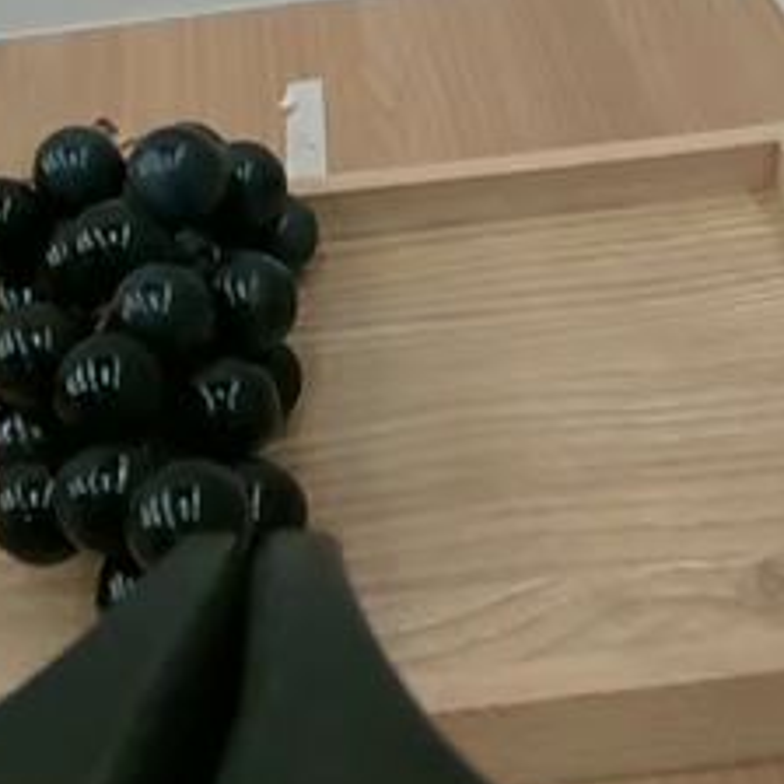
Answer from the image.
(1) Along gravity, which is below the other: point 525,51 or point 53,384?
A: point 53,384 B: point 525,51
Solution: B
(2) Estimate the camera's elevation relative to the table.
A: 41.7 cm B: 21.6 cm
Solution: B
